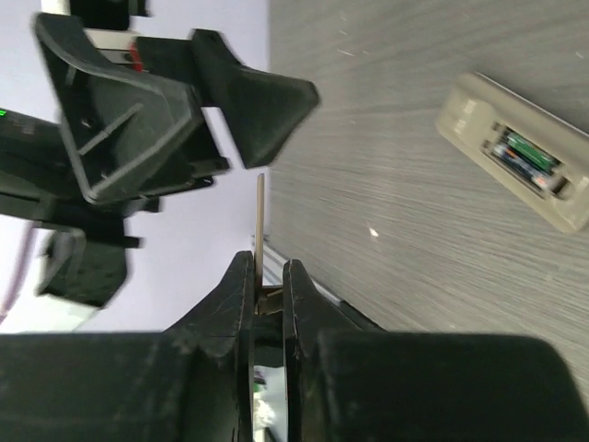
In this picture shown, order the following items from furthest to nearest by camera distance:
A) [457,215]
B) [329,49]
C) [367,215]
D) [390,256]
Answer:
[329,49]
[367,215]
[390,256]
[457,215]

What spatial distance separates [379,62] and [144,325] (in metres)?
0.636

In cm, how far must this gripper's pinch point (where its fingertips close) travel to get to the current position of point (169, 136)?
6.7

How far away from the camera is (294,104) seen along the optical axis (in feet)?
0.669

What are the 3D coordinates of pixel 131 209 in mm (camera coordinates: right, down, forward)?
(-126, -9, 301)

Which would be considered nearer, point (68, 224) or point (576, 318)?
point (576, 318)

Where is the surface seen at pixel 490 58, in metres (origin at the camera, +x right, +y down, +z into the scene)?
(0.137, -0.114, 0.283)

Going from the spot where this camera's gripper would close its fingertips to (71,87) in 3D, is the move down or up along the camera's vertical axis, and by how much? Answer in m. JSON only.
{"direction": "up", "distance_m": 0.084}

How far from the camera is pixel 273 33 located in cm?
62.7

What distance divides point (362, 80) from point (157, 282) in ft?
1.776

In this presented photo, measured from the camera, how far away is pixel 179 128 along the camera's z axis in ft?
0.507

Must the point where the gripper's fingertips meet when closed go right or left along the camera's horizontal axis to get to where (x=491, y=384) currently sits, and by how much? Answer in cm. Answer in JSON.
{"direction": "right", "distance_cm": 2.4}

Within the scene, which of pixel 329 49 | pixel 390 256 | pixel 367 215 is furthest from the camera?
pixel 329 49

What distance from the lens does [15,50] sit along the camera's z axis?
1.912ft

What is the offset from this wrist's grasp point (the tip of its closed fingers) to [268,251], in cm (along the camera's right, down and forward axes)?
(-4.1, 4.0, 59.1)

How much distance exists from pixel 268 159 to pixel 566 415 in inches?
8.52

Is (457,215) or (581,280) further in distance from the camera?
(457,215)

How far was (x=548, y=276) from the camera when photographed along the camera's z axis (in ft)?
0.849

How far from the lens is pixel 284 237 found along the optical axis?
65.9 centimetres

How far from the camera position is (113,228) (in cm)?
30.4

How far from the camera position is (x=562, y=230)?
23.2cm

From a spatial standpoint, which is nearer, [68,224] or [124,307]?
[68,224]

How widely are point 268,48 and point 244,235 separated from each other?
358mm

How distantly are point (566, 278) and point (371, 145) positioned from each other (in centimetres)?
22.3

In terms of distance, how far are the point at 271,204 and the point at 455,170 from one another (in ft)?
1.381

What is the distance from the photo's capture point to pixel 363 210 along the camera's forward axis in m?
0.445

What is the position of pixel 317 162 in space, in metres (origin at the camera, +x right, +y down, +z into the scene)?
(0.030, -0.078, 0.535)
